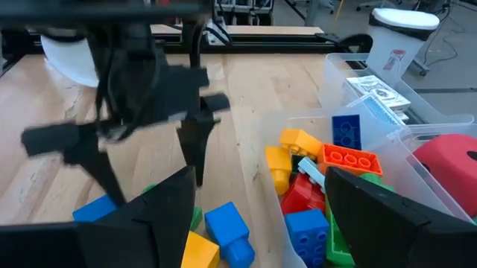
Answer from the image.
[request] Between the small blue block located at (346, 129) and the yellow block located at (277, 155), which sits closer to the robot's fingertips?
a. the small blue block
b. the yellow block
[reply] b.
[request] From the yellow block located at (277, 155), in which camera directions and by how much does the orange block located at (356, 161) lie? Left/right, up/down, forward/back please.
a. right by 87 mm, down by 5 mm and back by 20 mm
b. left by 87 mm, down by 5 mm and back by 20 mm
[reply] a.
